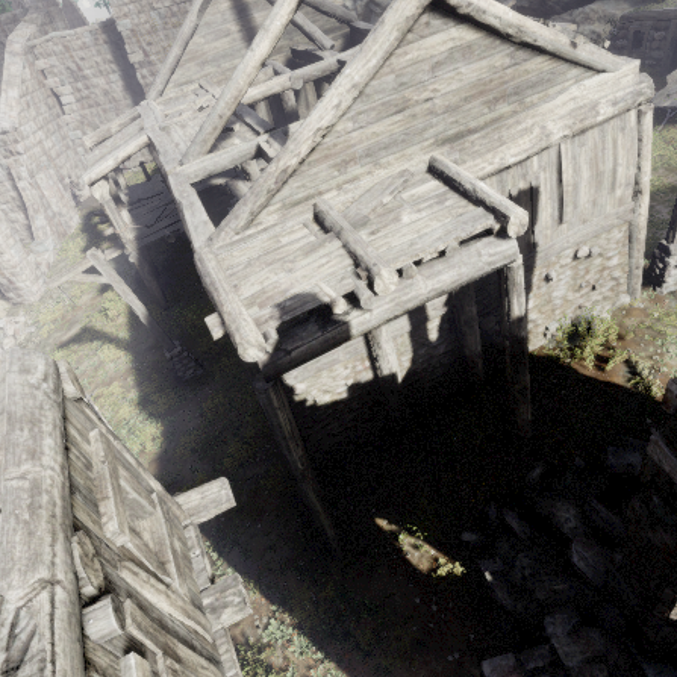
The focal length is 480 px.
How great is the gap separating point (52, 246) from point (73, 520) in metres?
24.8

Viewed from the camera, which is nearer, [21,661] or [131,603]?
[21,661]

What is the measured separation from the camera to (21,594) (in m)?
2.37

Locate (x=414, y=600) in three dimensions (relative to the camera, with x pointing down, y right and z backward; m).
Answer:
(5.15, 1.48, -8.99)

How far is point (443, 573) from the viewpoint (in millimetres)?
9058

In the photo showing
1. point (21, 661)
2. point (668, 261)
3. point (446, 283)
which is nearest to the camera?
point (21, 661)

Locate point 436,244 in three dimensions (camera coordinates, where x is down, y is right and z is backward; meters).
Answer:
(-1.40, 1.51, -7.59)

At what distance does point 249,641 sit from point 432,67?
1096 centimetres

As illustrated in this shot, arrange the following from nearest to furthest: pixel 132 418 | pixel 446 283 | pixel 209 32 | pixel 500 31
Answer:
1. pixel 446 283
2. pixel 500 31
3. pixel 132 418
4. pixel 209 32

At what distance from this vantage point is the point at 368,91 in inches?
318

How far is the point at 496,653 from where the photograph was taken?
798 centimetres

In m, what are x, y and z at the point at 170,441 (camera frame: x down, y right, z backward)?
(3.08, -4.94, -14.06)

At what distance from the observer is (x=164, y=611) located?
3.98 m

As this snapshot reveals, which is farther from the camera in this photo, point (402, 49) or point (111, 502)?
point (402, 49)

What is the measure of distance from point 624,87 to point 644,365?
594 cm

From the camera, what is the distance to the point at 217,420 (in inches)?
555

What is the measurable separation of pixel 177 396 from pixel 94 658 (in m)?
13.3

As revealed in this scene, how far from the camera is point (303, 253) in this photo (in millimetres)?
7997

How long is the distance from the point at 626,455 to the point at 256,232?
847 cm

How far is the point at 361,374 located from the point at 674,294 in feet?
29.1

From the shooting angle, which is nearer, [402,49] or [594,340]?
[402,49]

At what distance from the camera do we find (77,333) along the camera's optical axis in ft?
62.8

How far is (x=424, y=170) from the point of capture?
906 cm
